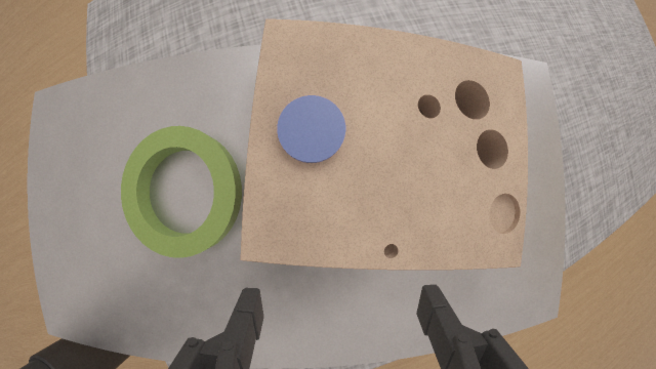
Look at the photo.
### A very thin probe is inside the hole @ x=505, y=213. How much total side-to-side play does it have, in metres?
0.032

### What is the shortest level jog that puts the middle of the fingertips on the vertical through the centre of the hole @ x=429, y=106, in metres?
0.138

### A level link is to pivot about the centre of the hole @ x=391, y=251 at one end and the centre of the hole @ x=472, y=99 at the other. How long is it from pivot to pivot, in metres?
0.131

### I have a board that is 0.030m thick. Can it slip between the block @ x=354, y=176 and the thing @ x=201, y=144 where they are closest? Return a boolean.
false

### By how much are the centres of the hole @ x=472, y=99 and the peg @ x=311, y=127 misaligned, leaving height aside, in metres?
0.127

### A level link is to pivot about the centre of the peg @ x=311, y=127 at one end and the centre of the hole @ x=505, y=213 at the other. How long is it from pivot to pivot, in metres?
0.161

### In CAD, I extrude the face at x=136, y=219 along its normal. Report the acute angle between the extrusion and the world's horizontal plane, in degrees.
89

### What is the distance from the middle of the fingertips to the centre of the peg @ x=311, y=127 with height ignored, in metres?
0.100

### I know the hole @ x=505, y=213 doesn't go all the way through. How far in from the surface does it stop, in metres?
0.007

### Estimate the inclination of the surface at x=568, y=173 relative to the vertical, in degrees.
89

